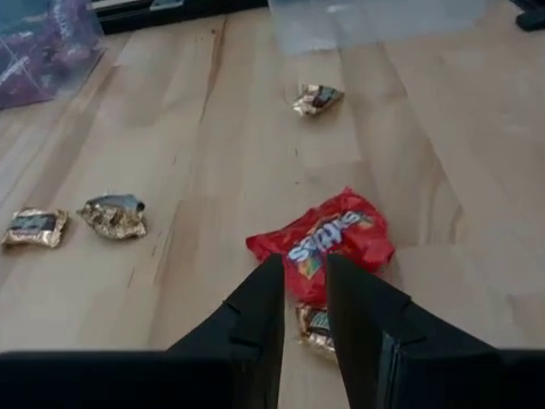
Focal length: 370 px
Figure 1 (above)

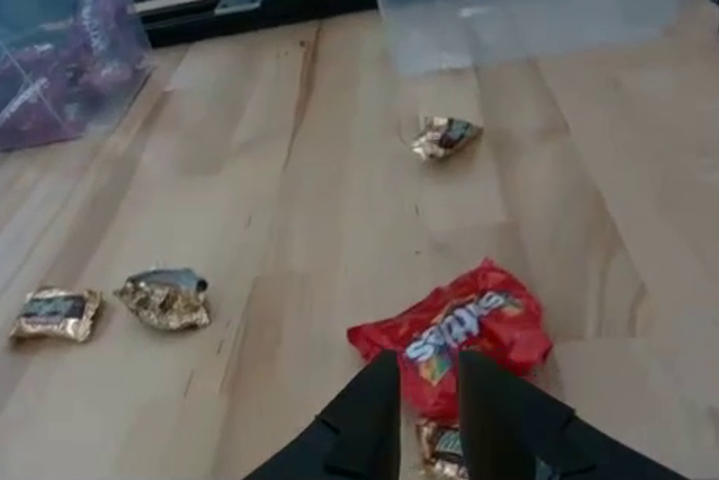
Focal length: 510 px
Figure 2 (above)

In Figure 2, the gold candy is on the left.
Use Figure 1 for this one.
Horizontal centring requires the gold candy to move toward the right.
